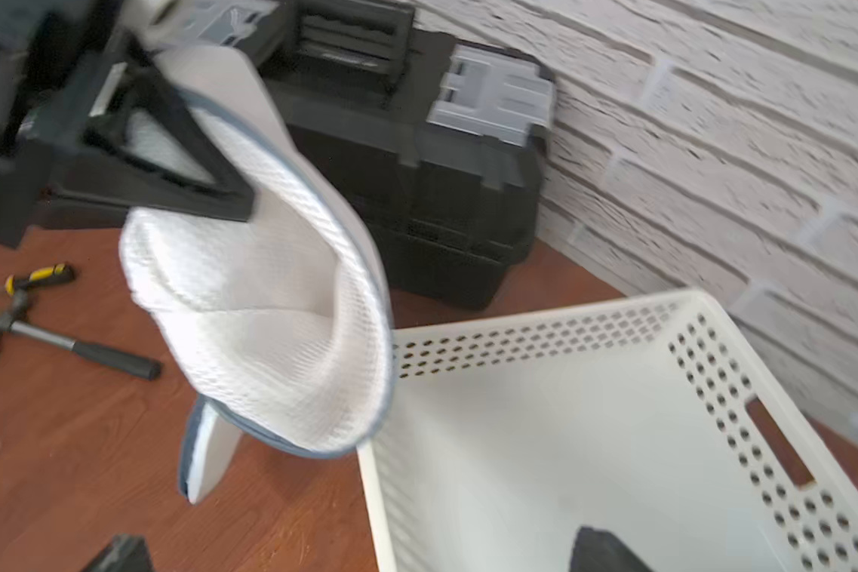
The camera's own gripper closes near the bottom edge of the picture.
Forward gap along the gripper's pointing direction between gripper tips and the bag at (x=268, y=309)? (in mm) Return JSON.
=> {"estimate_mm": 131}
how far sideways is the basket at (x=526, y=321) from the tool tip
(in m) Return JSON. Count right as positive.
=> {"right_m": 0.135}
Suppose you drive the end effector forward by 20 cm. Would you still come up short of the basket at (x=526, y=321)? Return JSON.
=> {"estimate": true}
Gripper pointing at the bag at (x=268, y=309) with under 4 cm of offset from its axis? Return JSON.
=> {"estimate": false}
